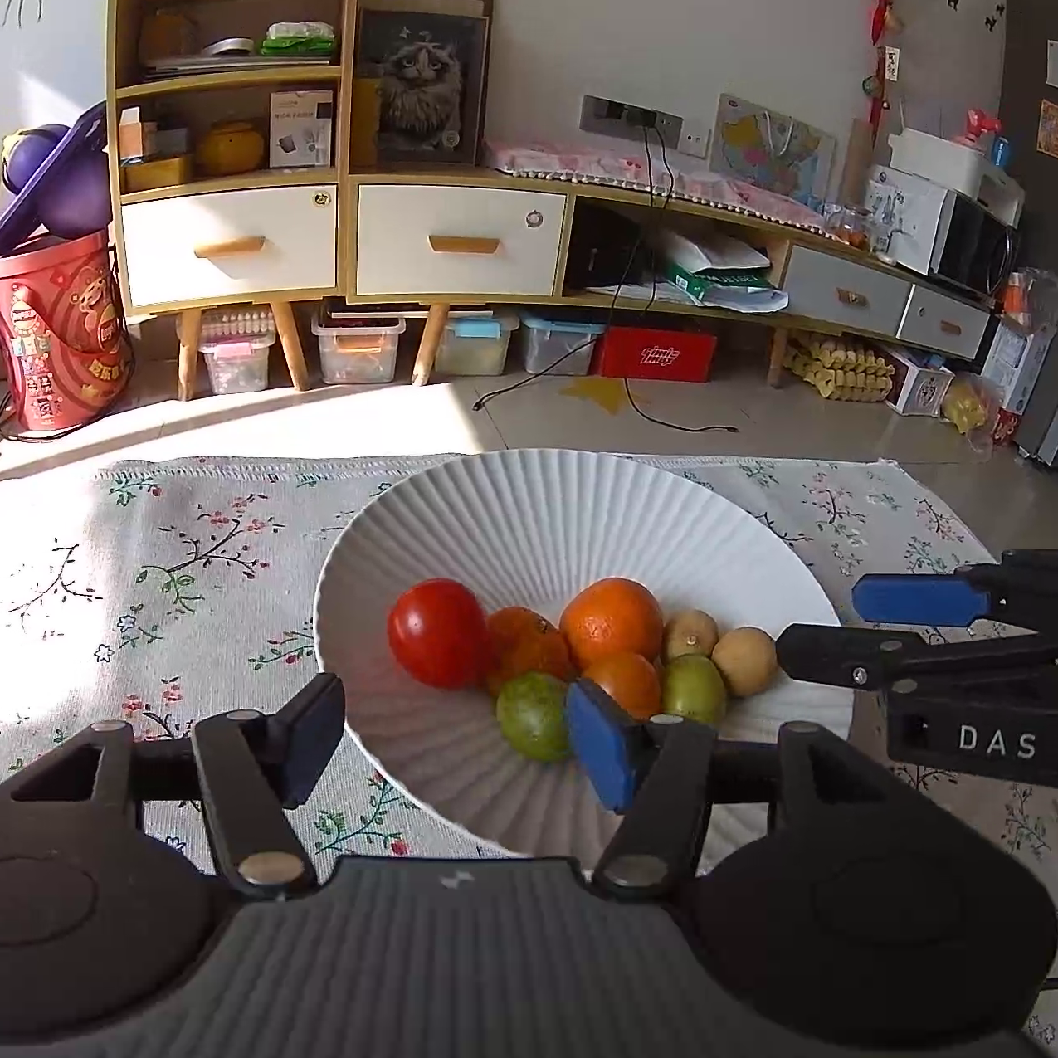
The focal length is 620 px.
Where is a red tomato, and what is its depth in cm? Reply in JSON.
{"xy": [435, 621], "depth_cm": 19.7}
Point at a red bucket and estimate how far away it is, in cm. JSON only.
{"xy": [52, 295], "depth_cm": 82.2}
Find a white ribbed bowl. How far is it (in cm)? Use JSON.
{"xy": [527, 528], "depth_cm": 28.4}
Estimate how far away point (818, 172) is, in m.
1.21
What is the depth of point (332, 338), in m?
1.07
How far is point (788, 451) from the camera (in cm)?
113.0
